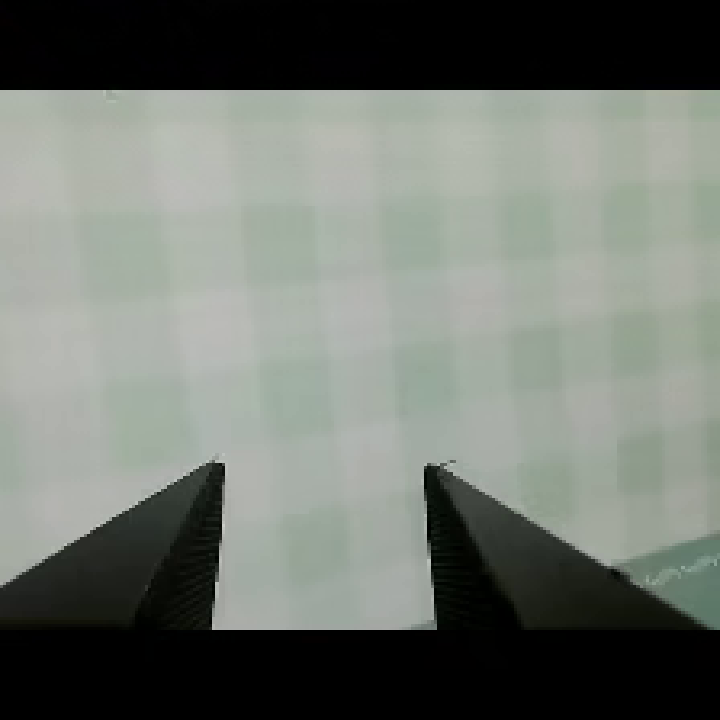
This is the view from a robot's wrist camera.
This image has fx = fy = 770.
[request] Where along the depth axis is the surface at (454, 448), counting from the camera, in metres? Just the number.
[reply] 0.441
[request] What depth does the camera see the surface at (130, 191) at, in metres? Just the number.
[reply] 0.356
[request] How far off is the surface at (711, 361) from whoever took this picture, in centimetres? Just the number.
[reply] 52.3
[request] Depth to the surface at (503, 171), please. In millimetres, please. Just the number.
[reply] 440
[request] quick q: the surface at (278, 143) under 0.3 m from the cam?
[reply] nope
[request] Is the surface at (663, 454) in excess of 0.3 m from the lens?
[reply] yep
